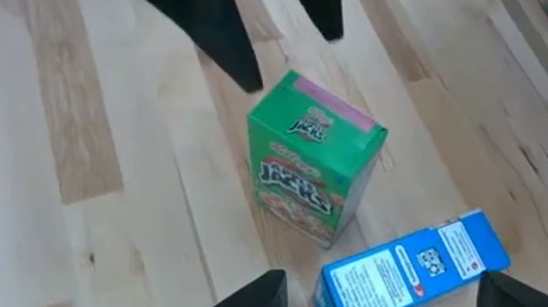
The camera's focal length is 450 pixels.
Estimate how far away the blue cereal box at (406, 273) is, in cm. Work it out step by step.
Actual size ~ 4.3 cm
Opposite edges: (392, 241), (421, 304)
Size in pixels = sqrt((421 - 392)**2 + (304 - 241)**2) = 69 px
Distance from the camera = focal length * actual size / size in pixels = 450 * 4.3 / 69 = 28.0 cm
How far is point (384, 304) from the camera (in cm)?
27.3
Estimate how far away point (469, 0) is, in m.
0.492
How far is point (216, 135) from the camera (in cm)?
38.6
